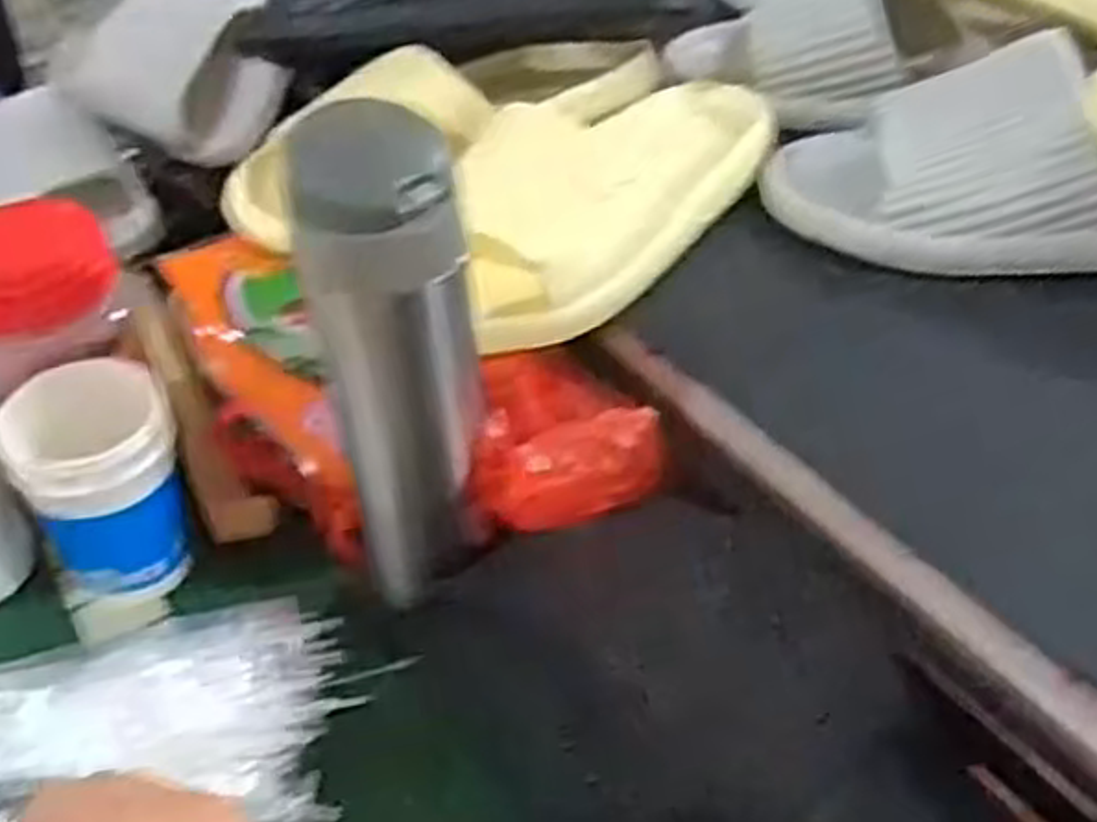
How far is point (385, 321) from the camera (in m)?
0.476
